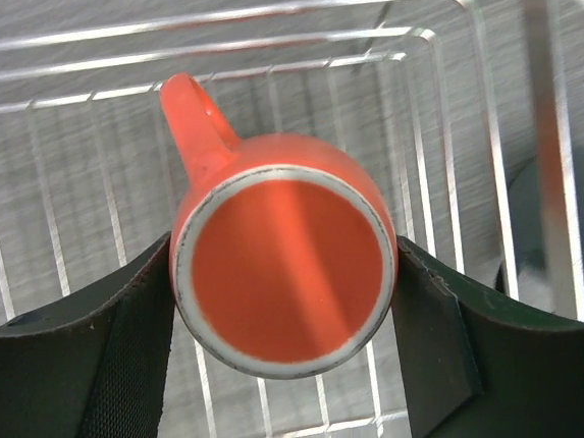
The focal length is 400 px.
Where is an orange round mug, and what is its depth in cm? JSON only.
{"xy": [283, 250], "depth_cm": 10.7}
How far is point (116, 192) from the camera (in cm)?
22.3
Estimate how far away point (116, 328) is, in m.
0.08
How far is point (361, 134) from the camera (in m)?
0.23
